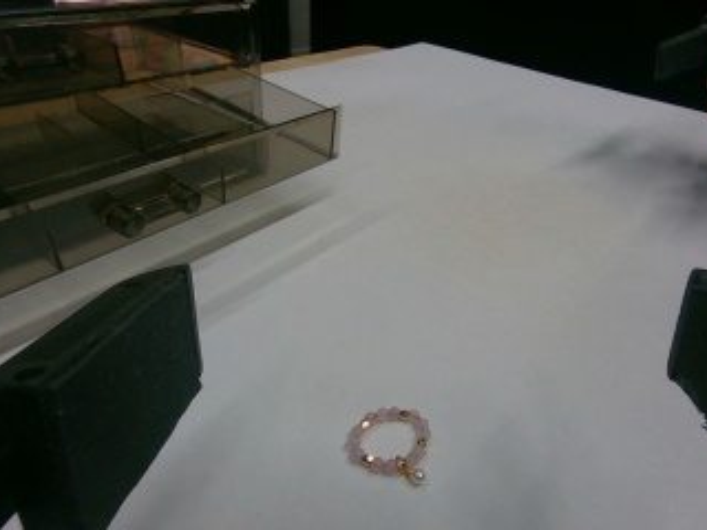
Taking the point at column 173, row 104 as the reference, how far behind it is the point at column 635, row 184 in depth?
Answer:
Depth-wise, the point at column 635, row 184 exceeds the point at column 173, row 104 by 3.5 inches.
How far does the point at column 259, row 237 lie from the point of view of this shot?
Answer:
The distance from the camera to the point at column 259, row 237 is 10.4 inches.
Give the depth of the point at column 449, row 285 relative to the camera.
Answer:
From the viewpoint of this photo, the point at column 449, row 285 is 9.4 inches away.
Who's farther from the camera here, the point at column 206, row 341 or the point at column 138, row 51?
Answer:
Between the point at column 206, row 341 and the point at column 138, row 51, the object deeper in the scene is the point at column 138, row 51.
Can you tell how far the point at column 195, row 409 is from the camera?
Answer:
The point at column 195, row 409 appears at a camera distance of 7.0 inches.
